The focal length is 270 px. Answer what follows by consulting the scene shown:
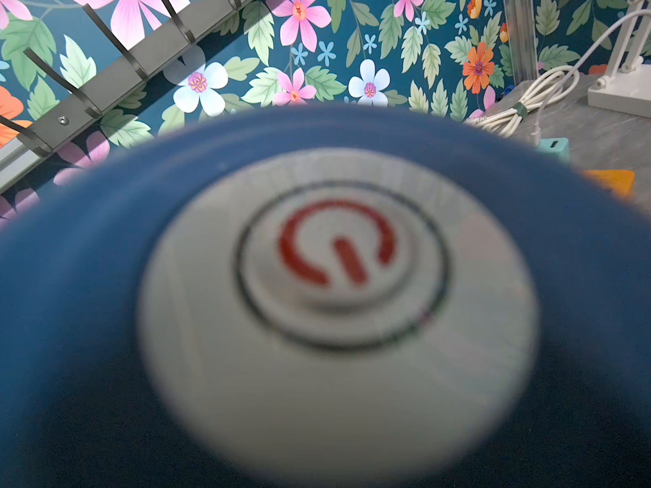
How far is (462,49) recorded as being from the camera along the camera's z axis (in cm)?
53.6

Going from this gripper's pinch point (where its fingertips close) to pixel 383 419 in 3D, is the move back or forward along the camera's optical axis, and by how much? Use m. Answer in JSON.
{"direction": "back", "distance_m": 0.036}

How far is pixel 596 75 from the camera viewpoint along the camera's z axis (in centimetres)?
46.8

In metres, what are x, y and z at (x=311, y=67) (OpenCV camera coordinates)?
(-0.021, -0.270, 0.449)

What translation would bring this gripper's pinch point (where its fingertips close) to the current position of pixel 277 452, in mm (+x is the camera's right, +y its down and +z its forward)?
(-13, -13, -41)

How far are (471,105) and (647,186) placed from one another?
36.4 cm

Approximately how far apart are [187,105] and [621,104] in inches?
24.99

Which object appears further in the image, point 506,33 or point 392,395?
point 506,33

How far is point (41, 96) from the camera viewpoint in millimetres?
347

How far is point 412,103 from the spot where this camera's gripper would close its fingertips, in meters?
0.56

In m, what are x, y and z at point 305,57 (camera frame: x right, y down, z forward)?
(-0.031, -0.279, 0.440)

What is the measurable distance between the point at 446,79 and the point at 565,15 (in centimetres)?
24.2

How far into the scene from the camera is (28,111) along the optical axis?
34.7 cm

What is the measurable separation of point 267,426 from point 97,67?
1.505ft

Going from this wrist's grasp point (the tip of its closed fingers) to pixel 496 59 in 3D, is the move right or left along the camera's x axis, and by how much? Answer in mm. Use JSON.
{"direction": "right", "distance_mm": 362}

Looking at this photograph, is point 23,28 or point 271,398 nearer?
point 271,398

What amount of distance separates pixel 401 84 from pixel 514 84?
310 millimetres

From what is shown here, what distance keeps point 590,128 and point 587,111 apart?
0.05 meters

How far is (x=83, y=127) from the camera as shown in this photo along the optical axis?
0.34 m

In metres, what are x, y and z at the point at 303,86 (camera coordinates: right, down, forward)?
(-0.035, -0.243, 0.453)

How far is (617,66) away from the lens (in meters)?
0.39

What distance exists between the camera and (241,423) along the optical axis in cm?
6.1

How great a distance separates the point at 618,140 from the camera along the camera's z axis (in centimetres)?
36.0

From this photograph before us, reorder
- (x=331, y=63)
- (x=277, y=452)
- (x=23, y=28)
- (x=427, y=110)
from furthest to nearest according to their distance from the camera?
(x=427, y=110), (x=331, y=63), (x=23, y=28), (x=277, y=452)

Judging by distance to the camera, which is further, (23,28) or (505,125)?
(505,125)

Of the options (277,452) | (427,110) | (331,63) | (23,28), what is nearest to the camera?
(277,452)

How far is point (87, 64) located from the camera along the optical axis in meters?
0.35
